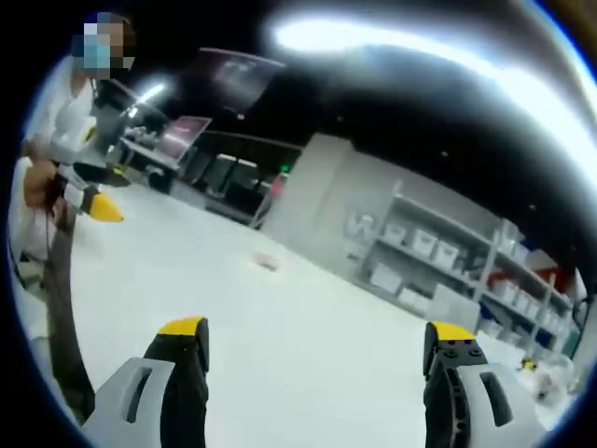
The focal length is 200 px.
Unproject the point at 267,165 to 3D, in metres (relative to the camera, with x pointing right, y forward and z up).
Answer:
(-0.804, 3.524, 1.247)

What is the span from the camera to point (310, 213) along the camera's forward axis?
293.5 cm

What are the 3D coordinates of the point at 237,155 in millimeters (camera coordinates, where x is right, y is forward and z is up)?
(-1486, 3657, 1569)

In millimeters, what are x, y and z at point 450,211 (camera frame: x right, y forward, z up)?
(2179, 2537, 325)

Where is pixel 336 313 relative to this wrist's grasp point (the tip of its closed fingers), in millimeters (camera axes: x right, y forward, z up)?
(51, 318, -138)

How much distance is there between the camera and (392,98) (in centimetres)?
189.7

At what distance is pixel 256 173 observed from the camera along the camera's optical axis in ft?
11.60

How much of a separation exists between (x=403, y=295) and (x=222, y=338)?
98.62 inches

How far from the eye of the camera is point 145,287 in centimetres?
15.0

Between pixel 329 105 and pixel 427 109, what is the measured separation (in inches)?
57.41

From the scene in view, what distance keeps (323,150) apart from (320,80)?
118.6cm

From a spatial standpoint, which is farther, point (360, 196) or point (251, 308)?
point (360, 196)

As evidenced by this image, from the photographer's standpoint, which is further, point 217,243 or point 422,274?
point 422,274

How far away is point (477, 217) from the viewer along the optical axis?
2369mm

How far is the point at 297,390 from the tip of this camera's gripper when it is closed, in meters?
0.09

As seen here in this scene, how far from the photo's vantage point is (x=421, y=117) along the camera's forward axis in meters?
1.90

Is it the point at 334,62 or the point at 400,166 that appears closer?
the point at 334,62

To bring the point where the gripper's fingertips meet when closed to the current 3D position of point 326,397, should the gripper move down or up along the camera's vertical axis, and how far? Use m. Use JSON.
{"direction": "down", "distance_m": 0.102}

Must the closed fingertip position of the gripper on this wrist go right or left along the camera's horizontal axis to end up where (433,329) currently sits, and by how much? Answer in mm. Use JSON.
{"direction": "right", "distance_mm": 58}

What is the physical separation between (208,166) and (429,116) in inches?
158.88

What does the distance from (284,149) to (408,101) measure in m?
2.39

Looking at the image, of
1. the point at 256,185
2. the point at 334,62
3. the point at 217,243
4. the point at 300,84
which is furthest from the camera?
the point at 256,185

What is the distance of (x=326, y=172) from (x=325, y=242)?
1.08 meters

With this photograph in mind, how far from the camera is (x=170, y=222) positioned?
16.00 inches

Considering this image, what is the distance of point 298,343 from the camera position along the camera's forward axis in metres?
0.23

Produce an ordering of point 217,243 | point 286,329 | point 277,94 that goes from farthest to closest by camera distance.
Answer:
1. point 277,94
2. point 217,243
3. point 286,329

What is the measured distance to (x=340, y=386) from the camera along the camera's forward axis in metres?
0.17
